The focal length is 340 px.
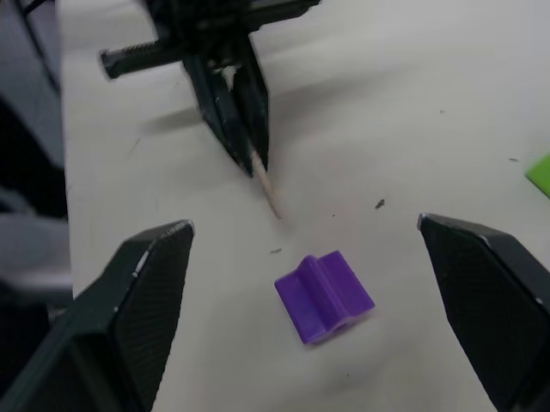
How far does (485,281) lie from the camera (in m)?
0.07

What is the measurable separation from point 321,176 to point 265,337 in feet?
0.29

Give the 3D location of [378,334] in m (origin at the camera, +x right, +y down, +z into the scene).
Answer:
(0.043, 0.055, 0.140)

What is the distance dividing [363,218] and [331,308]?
57 mm

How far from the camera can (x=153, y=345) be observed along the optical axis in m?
0.07

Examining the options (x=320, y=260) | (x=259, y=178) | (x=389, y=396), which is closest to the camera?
(x=389, y=396)

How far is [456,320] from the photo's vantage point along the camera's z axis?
0.08 m

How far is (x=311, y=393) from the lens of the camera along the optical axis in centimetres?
13.3

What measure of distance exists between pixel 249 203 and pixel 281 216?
0.02 m

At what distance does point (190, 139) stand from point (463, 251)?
167 mm

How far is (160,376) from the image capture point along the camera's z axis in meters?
0.07

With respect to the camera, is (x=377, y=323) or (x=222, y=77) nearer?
(x=377, y=323)

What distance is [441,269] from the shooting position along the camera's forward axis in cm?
9.1

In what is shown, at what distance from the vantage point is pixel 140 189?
7.47 inches

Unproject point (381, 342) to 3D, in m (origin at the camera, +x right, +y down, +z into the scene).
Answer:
(0.044, 0.057, 0.138)

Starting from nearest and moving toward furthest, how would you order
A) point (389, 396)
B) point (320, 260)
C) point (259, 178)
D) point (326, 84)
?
point (389, 396) → point (320, 260) → point (259, 178) → point (326, 84)

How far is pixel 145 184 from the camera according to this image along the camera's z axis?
0.19 metres

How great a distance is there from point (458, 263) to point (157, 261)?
71 mm

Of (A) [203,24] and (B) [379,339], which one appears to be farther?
(A) [203,24]

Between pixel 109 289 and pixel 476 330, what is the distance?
3.07 inches

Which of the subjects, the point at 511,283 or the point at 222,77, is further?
the point at 222,77

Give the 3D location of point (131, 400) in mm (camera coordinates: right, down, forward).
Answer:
(-27, 37, 63)

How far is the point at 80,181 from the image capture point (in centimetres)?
19.6
